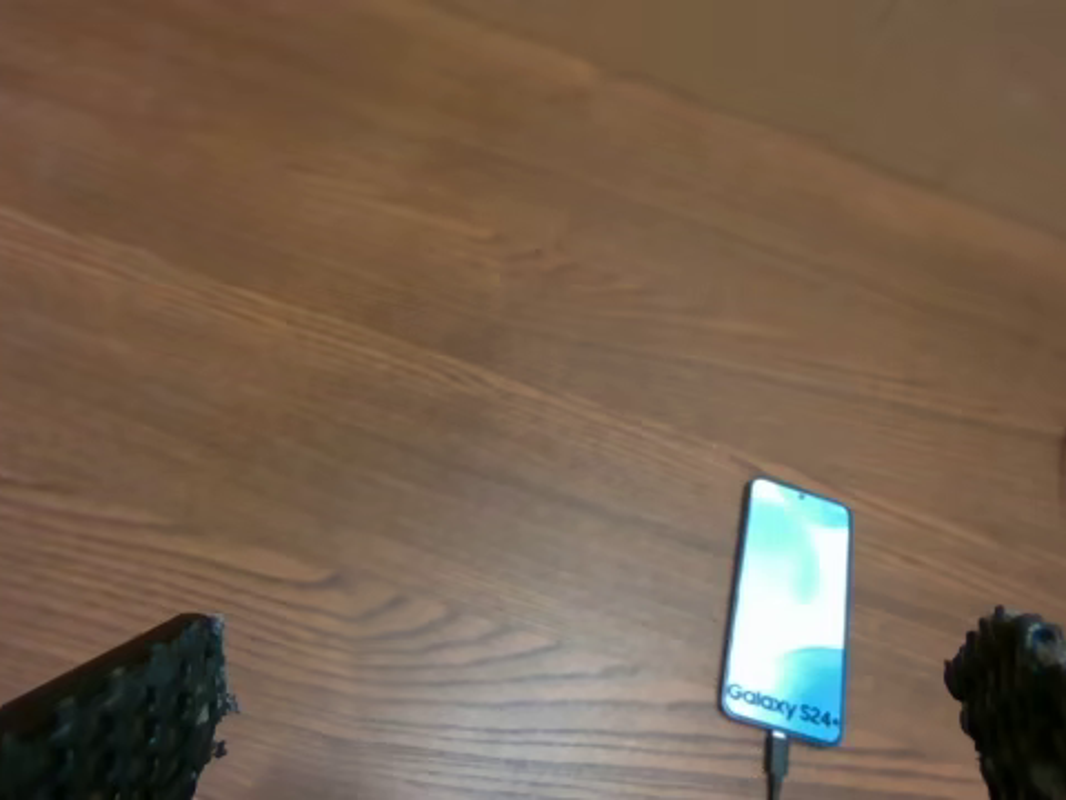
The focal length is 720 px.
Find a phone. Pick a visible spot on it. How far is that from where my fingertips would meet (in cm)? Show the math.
Where the fingertips would meet: pixel (565, 656), depth ≈ 9.5 cm
Phone: pixel (785, 652), depth ≈ 43.8 cm
Ahead = object depth - fingertip depth = 43.8 - 9.5 = 34.3 cm
Right of the fingertips ≈ 13.0 cm
Down from the fingertips ≈ 11.9 cm
Total distance = √(ahead² + right² + down²) = √(34.3² + 13.0² + 11.9²) = 38.6 cm
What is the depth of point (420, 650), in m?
0.400
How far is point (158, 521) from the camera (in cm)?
40.2
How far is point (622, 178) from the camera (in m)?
0.624
